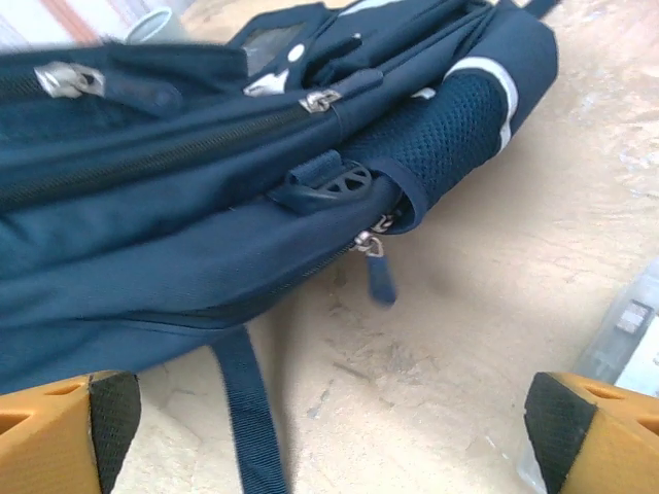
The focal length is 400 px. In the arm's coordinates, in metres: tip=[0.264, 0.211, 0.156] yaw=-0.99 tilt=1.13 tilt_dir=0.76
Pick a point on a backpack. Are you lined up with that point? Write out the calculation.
Backpack: at (183, 180)
Where the gripper would land if lowered straight down: (439, 473)
Gap right in the image: about -0.059 m
Gap up in the image: about 0.087 m
Image right, in the arm's axes = (cos(yaw), sin(yaw)) = (cos(-0.99), sin(-0.99)) = (0.549, -0.836)
Image up, in the arm's axes = (-sin(yaw), cos(yaw)) = (0.836, 0.549)
Move = gap right * image right + gap up * image up = -0.059 * (0.549, -0.836) + 0.087 * (0.836, 0.549) = (0.040, 0.097) m
Target = tip + move = (0.264, 0.211) + (0.040, 0.097) = (0.304, 0.308) m
Length of the move = sqrt(0.040^2 + 0.097^2) = 0.105 m
Lined up (within 0.02 m)? 0.105 >= 0.02, so no
